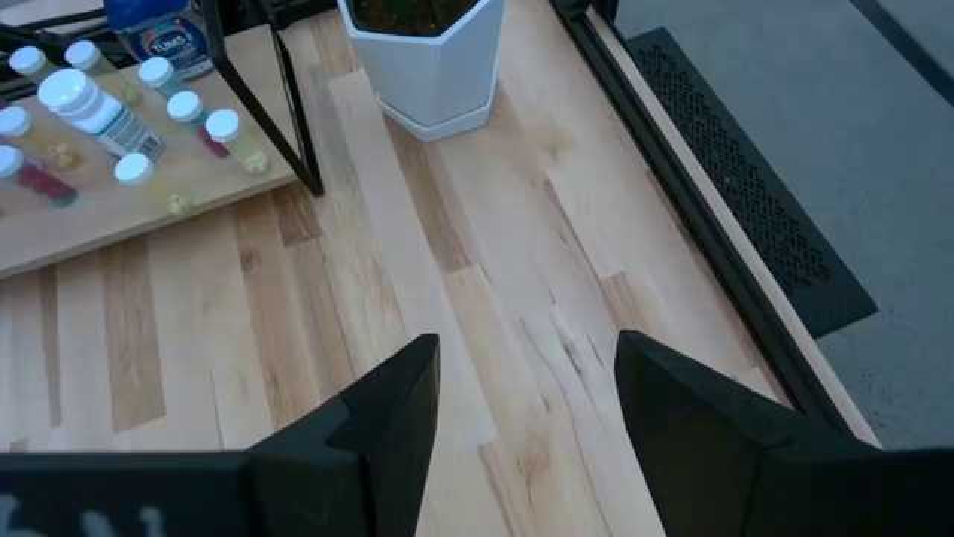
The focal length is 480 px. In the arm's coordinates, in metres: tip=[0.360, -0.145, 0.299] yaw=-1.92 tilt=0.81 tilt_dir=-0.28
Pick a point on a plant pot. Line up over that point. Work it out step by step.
Plant pot: at (433, 73)
Going straight down, the gripper lands at: (524, 462)
Gap right in the image: about -0.067 m
Gap up in the image: about 0.291 m
Image right, in the arm's axes = (cos(yaw), sin(yaw)) = (cos(-1.92), sin(-1.92)) = (-0.342, -0.940)
Image up, in the arm's axes = (-sin(yaw), cos(yaw)) = (0.940, -0.342)
Move = gap right * image right + gap up * image up = -0.067 * (-0.342, -0.940) + 0.291 * (0.940, -0.342) = (0.296, -0.037) m
Target = tip + move = (0.360, -0.145) + (0.296, -0.037) = (0.656, -0.182) m
Distance to move = sqrt(0.296^2 + (-0.037)^2) = 0.298 m
Already lined up (within 0.02 m)? 0.298 >= 0.02, so no
